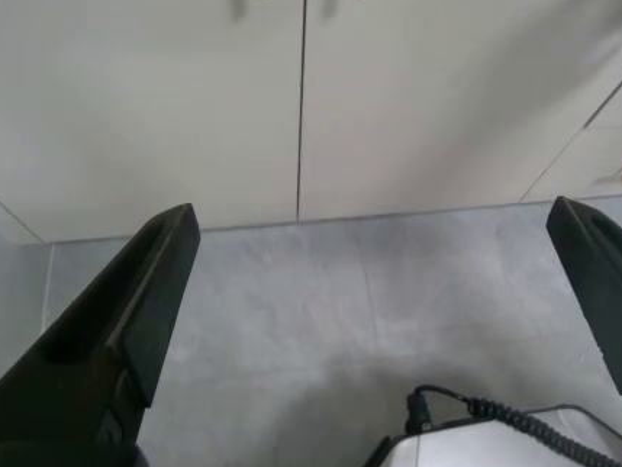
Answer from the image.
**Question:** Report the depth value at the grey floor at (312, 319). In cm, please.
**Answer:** about 81 cm

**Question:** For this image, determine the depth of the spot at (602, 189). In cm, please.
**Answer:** about 85 cm

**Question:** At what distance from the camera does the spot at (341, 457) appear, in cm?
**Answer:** about 71 cm

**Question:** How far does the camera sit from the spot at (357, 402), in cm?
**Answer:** about 75 cm

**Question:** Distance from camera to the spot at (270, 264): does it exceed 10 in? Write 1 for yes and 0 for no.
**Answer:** 1

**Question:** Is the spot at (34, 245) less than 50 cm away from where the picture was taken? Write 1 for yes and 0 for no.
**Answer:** 0

